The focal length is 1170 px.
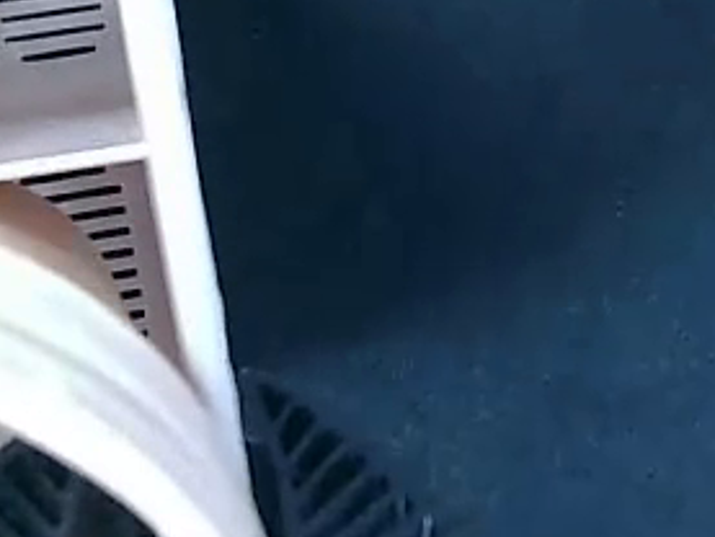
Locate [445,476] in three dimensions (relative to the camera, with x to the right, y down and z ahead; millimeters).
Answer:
(20, 47, 267)

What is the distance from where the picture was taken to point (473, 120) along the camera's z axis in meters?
0.245

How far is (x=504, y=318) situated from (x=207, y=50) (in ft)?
0.281

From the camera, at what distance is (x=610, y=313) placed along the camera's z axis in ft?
0.843

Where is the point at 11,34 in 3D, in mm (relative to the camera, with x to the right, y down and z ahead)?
(-67, -45, 223)

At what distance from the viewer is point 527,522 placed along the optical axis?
10.67 inches

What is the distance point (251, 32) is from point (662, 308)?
0.105m

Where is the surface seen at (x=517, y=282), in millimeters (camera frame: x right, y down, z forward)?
(34, 3, 255)

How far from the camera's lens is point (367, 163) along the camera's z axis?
0.810ft

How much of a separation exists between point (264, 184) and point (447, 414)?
6.6 cm

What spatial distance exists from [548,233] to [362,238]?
39 mm

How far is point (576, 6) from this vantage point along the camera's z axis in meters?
0.240

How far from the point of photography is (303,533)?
0.108m

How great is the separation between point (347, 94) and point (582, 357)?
77 millimetres

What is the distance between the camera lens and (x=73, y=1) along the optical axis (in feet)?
0.732

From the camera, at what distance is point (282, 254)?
0.821ft

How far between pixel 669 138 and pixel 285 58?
81 mm

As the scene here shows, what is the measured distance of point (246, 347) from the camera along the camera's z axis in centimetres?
25.6
